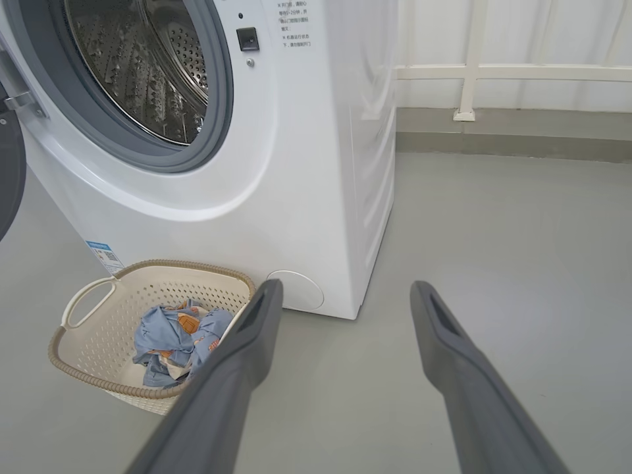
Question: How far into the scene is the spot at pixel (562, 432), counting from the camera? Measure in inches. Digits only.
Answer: 15.8

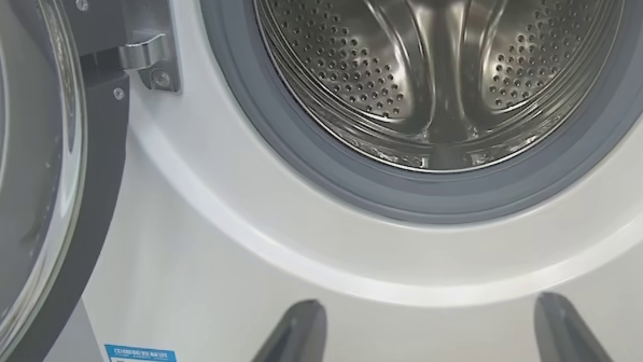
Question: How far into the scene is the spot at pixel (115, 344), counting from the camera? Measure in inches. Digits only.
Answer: 21.2

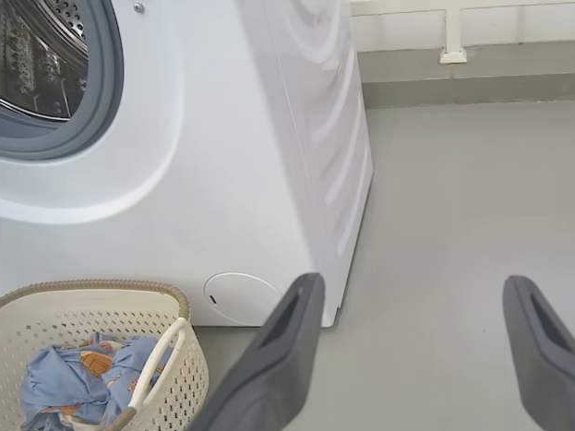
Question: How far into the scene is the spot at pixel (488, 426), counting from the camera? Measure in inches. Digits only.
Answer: 18.5

